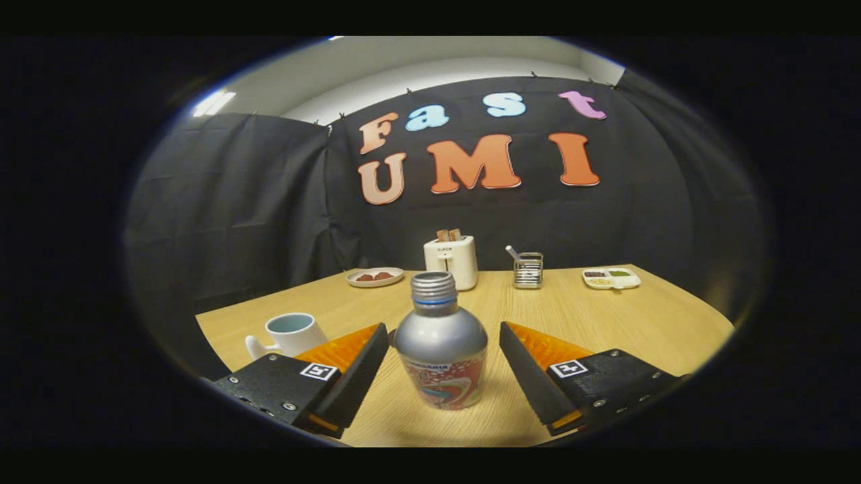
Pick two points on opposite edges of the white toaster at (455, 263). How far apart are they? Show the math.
True span ≈ 14.4 cm
Endpoints: (426, 267), (476, 261)
Span in pixels = sqrt((476 - 426)^2 + (267 - 261)^2) = 50 px
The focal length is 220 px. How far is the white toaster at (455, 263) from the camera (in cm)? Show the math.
Distance = focal length * true span / span in pixels = 220 * 14.4 / 50 = 63.4 cm
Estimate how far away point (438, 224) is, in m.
0.96
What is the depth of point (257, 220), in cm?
71.9
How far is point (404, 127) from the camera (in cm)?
91.7
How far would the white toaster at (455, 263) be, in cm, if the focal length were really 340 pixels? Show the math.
Distance = focal length * true span / span in pixels = 340 * 14.4 / 50 = 97.9 cm
